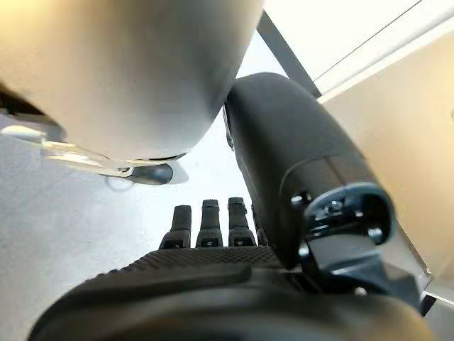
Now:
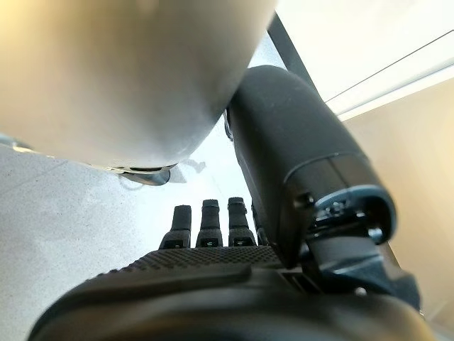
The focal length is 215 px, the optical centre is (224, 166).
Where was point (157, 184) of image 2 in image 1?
[163, 183]
